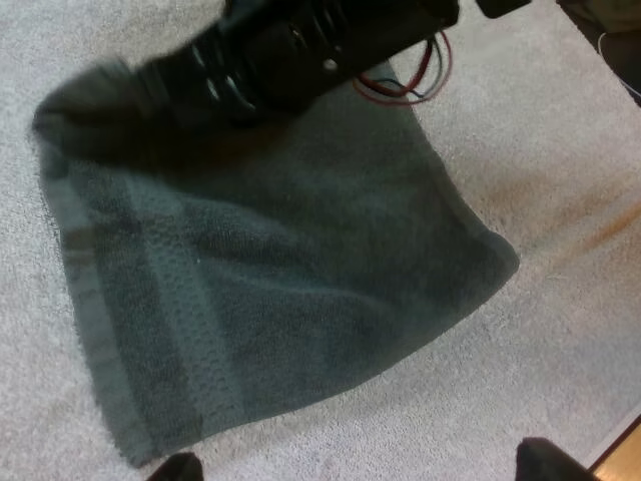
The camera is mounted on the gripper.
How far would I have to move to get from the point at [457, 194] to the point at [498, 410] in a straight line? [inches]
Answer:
6.2in
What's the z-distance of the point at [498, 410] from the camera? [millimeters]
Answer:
400mm
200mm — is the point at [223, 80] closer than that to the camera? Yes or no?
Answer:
No
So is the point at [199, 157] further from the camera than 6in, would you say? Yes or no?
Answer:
Yes
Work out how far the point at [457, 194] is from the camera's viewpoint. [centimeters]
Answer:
45.9cm
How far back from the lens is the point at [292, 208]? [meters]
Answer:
0.402m
